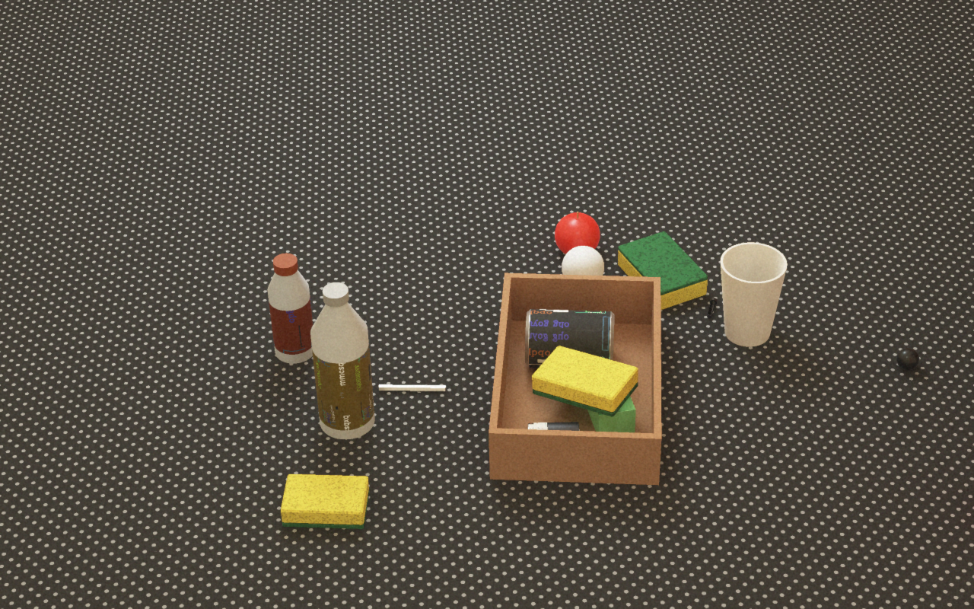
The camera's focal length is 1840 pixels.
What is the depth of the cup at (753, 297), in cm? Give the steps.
Real size ≈ 13.1 cm
Edge pixels: (753, 243), (753, 345)
Apparent size = 345 - 243 = 102 px
Depth = focal length · real size / apparent size = 1840 · 13.1 / 102 = 236.3 cm
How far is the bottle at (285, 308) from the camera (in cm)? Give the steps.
Real size ≈ 5.0 cm
Edge pixels: (270, 310), (310, 306)
Apparent size = √((310 - 270)² + (310 - 306)²) = 40 px
Depth = focal length · real size / apparent size = 1840 · 5.0 / 40 = 230.0 cm
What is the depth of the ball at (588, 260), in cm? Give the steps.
Real size ≈ 5.2 cm
Edge pixels: (563, 260), (603, 260)
Apparent size = 603 - 563 = 40 px
Depth = focal length · real size / apparent size = 1840 · 5.2 / 40 = 239.2 cm
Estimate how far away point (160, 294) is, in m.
2.469
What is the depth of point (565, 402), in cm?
221.7
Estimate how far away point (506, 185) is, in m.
2.648
